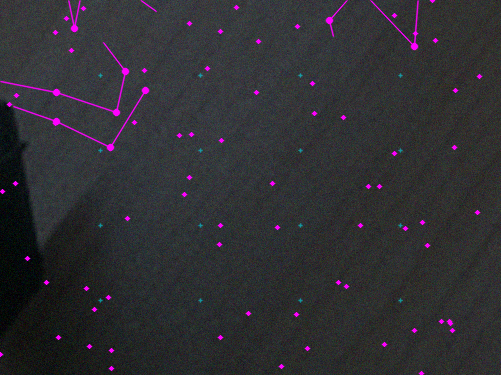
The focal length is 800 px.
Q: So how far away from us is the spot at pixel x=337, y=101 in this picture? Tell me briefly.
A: 10.4 centimetres, roughly.
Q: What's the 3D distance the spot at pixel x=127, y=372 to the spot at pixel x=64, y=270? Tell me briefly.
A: Best guess: 1.5 centimetres.
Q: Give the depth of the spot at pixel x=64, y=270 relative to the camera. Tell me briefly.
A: 10.1 centimetres or so.
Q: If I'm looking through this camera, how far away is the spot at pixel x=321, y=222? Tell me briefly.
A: I'd estimate 9.9 centimetres.
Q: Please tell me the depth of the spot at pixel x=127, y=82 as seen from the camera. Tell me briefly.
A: 10.9 centimetres, roughly.
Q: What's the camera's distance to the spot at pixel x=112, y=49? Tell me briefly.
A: 11.1 centimetres or so.
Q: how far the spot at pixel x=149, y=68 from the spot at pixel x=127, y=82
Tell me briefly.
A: Somewhere around 0.3 centimetres.
